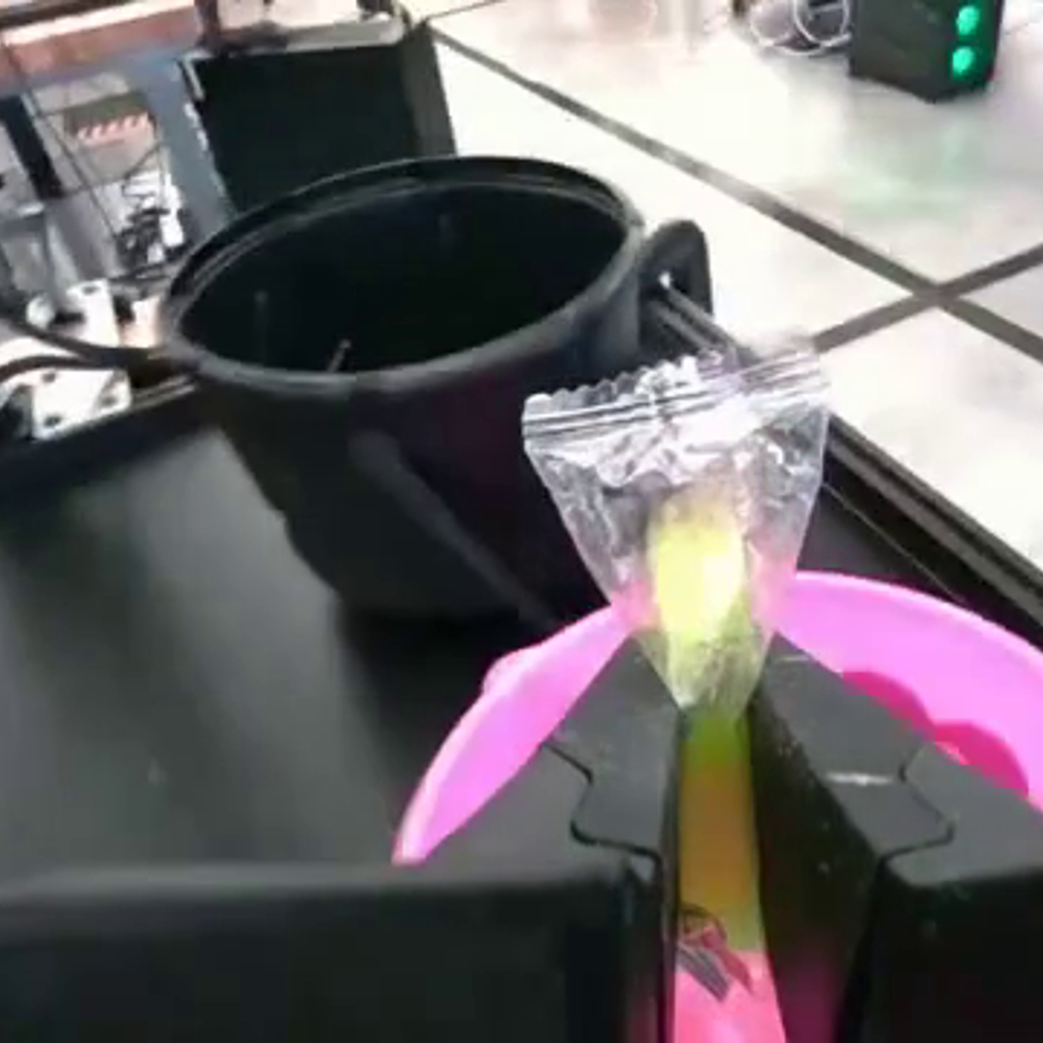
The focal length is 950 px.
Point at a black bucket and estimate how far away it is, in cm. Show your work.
Location: (427, 291)
Edges: (325, 581), (494, 159)
Apparent span = √((494 - 325)² + (581 - 159)²) = 455 px
Actual span ≈ 19.3 cm
Depth = focal length · actual span / apparent span = 950 · 19.3 / 455 = 40.3 cm
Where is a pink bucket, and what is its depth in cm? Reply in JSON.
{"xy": [943, 667], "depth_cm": 21.8}
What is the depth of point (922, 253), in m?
2.301
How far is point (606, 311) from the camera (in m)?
0.304
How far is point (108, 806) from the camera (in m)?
0.336
